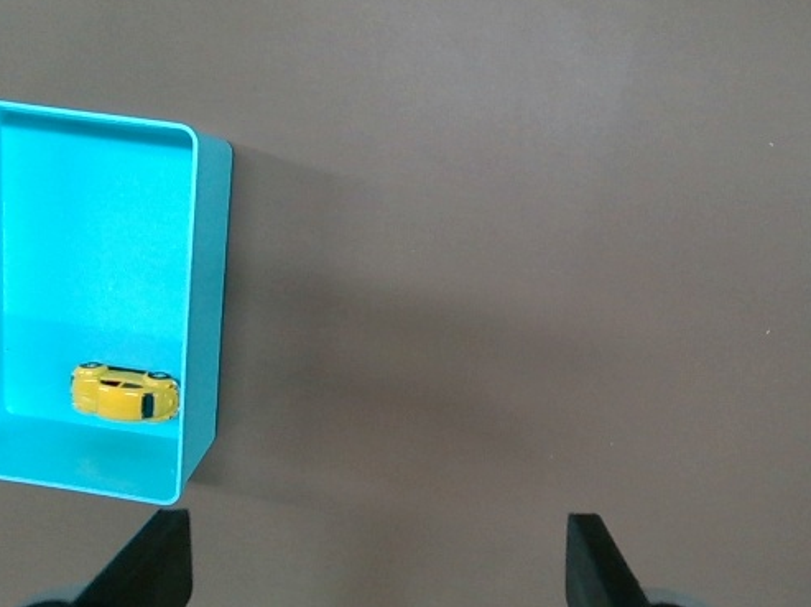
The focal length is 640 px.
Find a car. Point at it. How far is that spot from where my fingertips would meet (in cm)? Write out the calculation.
Where the fingertips would meet: pixel (381, 526), depth ≈ 16.4 cm
Car: pixel (107, 392), depth ≈ 59.7 cm
Ahead = object depth − fingertip depth = 59.7 − 16.4 = 43.3 cm
Right of the fingertips ≈ -28.5 cm
Down from the fingertips ≈ 3.9 cm
Distance = √(ahead² + right² + down²) = √(43.3² + (-28.5)² + 3.9²) = 52.0 cm
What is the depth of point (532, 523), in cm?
63.9
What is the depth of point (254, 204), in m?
0.60
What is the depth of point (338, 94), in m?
0.57
